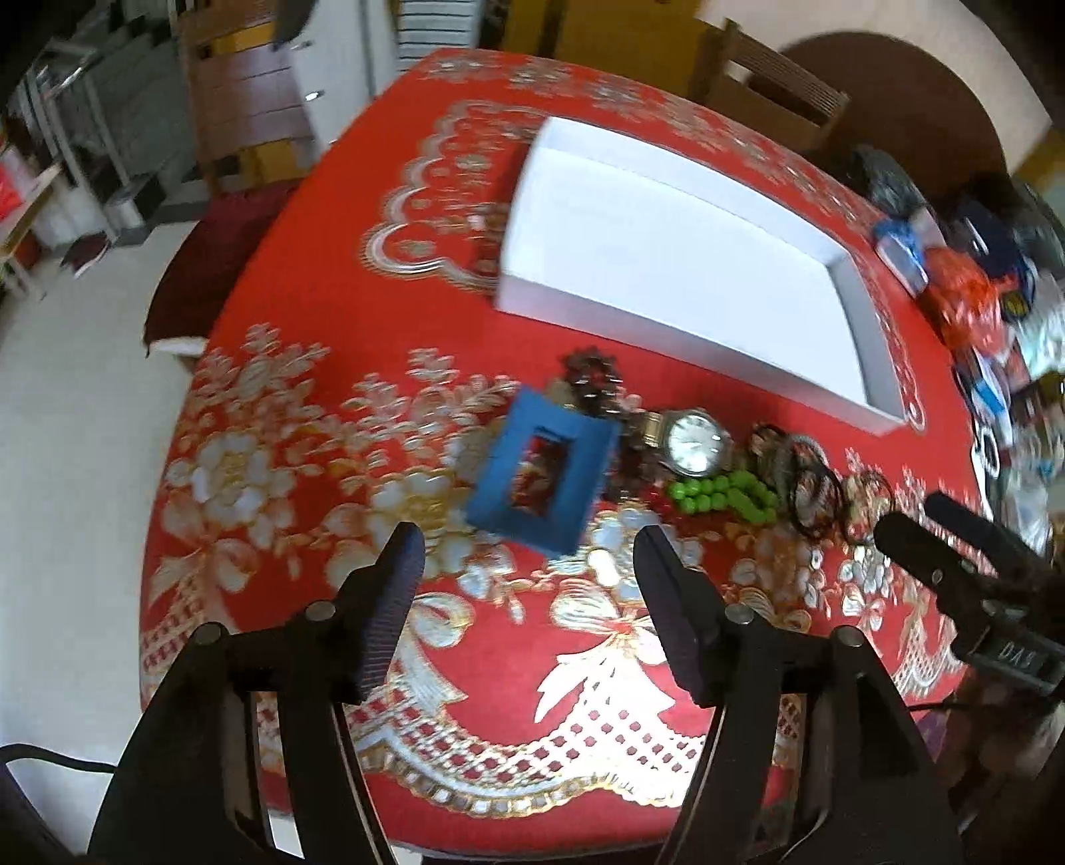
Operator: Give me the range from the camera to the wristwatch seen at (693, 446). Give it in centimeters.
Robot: About 20 centimeters from the camera.
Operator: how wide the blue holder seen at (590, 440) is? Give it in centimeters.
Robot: Around 5 centimeters across.
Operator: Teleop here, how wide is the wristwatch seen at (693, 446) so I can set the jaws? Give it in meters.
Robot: Around 0.04 meters, I'd say.
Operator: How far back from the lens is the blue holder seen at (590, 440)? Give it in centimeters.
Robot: It's roughly 18 centimeters from the lens.
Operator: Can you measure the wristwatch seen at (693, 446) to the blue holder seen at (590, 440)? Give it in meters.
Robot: Close to 0.06 meters.
